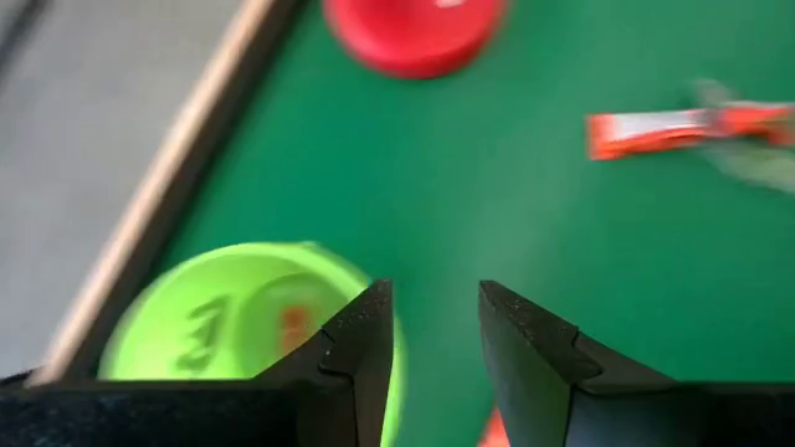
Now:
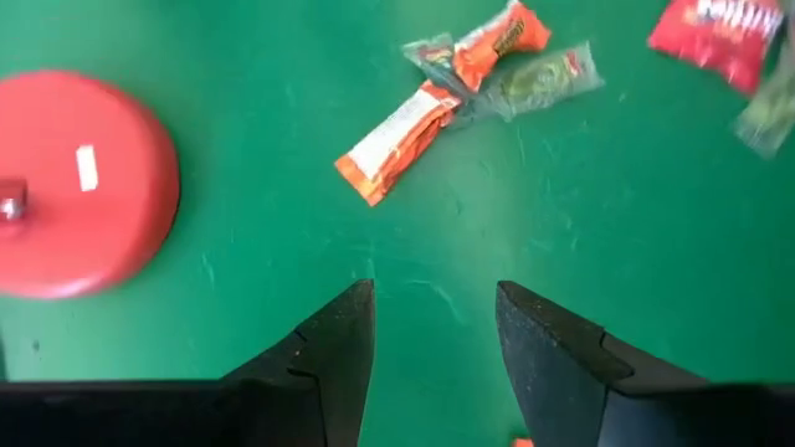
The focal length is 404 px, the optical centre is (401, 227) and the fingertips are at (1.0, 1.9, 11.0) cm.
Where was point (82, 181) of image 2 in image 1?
out of view
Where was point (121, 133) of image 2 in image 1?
out of view
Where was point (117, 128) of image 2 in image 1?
out of view
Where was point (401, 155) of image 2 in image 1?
[645, 142]
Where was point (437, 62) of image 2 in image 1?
[709, 104]
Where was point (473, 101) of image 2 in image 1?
[714, 143]
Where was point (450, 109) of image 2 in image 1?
[699, 136]
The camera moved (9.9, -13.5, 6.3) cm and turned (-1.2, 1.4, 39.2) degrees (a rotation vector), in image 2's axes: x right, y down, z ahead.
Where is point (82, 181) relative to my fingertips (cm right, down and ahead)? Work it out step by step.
Same point in image 1: out of view, so can't triangulate
Depth by eye ≈ 24.8 cm
Right of the camera ≈ -19.9 cm
Down from the camera ≈ -2.8 cm
Offset = (right, down, depth) − fingertips = (-19.9, -2.8, 24.8) − (1.0, 1.9, 11.0) = (-20.9, -4.7, 13.8) cm
Would closing now pinch that exact spot? no
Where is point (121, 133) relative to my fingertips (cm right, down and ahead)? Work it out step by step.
Same point in image 1: out of view, so can't triangulate
Depth by eye ≈ 25.1 cm
Right of the camera ≈ -17.6 cm
Down from the camera ≈ -5.9 cm
Offset = (right, down, depth) − fingertips = (-17.6, -5.9, 25.1) − (1.0, 1.9, 11.0) = (-18.6, -7.8, 14.1) cm
Would closing now pinch that exact spot? no
